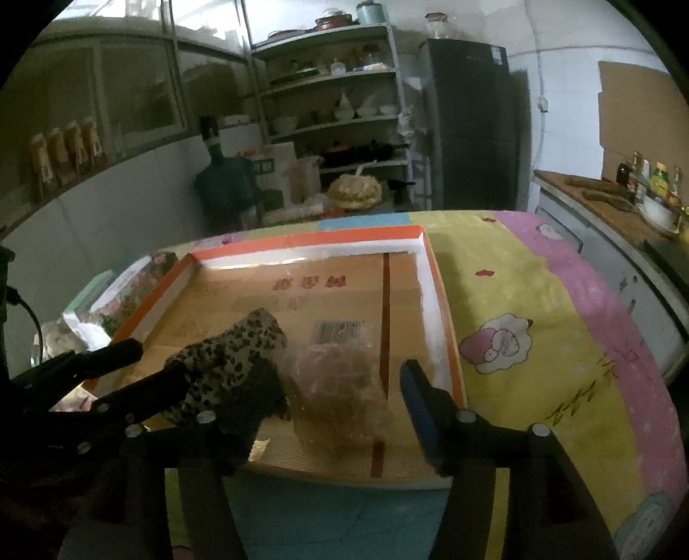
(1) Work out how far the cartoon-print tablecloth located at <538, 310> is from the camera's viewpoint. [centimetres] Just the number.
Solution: 17
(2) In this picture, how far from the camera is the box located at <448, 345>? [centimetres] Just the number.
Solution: 15
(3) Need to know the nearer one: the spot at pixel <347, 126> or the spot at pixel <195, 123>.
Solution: spot at pixel <195, 123>
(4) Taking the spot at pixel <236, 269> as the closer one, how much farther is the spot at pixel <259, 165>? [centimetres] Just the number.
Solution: 89
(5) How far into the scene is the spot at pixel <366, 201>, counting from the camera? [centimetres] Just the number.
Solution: 116
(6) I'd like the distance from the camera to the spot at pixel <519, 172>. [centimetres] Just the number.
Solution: 149
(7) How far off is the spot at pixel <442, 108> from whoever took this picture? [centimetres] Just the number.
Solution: 127
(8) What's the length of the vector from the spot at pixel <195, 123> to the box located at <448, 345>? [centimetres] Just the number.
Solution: 150
